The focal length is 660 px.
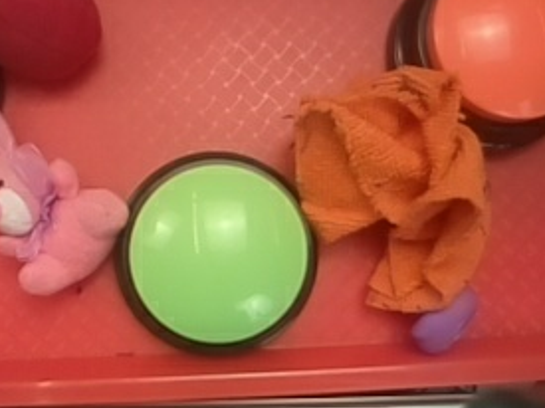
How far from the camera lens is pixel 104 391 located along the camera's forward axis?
10.41 inches

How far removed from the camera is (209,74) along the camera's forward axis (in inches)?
11.65

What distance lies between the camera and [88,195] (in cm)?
25.9

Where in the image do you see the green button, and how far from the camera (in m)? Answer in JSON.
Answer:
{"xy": [217, 248], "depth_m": 0.257}

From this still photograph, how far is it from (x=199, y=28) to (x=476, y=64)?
119 millimetres

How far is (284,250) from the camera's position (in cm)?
26.1

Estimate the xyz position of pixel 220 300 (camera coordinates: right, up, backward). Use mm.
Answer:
(-20, -38, -257)

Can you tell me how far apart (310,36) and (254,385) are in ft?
0.513

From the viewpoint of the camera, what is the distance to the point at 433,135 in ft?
0.804

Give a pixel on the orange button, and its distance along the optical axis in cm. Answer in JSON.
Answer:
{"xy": [514, 34], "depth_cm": 27.7}

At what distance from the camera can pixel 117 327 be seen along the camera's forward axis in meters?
0.278

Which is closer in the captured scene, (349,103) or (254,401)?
(349,103)

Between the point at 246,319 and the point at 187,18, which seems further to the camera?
the point at 187,18

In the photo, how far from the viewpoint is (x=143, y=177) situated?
11.27 inches

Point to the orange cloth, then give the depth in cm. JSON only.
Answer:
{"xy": [395, 181], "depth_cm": 25.5}

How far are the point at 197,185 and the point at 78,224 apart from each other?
0.165 feet

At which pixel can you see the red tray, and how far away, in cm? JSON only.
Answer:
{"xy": [197, 34], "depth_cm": 29.7}

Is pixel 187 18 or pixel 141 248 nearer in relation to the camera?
pixel 141 248

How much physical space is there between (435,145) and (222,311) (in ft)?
0.332

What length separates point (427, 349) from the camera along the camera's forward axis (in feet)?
0.906

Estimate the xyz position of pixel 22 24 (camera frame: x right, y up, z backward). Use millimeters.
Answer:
(-98, 72, -255)
